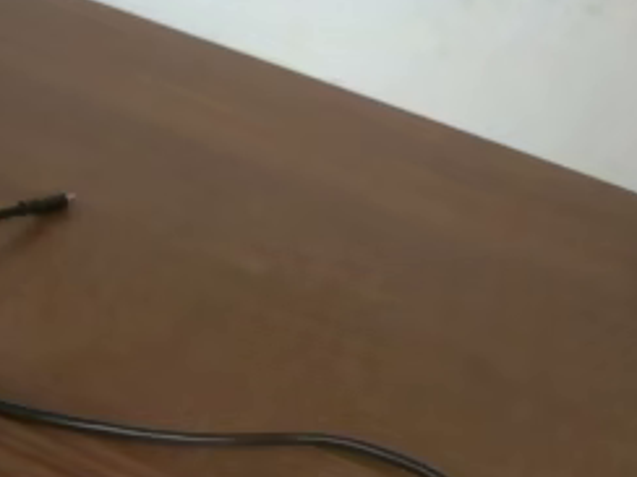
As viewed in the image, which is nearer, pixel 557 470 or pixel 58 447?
pixel 58 447

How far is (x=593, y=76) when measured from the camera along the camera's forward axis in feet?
1.900

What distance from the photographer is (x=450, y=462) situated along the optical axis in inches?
13.51

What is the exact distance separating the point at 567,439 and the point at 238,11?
407 millimetres

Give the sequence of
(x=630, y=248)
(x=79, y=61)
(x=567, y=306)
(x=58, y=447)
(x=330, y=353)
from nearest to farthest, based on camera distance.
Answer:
(x=58, y=447)
(x=330, y=353)
(x=567, y=306)
(x=630, y=248)
(x=79, y=61)

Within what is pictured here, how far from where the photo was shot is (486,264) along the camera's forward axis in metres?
0.476

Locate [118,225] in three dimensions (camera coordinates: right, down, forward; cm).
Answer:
(-9.7, -0.7, 42.8)

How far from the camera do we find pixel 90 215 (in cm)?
43.1

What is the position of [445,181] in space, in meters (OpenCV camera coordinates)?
(0.084, -0.038, 0.552)

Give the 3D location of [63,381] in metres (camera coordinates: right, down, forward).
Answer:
(-0.096, 0.054, 0.334)

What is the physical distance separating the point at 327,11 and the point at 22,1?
222 millimetres

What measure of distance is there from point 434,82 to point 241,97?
14.3cm

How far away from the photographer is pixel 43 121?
497 millimetres

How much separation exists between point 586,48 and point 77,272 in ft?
1.227

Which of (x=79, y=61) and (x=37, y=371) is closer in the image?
(x=37, y=371)

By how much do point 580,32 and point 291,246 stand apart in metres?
0.272

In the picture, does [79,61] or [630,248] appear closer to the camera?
[630,248]

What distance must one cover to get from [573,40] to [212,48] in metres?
0.266

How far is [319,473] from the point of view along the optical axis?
324mm

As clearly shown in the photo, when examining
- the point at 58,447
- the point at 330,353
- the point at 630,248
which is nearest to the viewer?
the point at 58,447

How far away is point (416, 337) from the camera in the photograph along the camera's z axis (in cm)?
40.6

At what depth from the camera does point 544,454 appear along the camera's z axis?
1.173 ft

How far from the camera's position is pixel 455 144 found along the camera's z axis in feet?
1.984
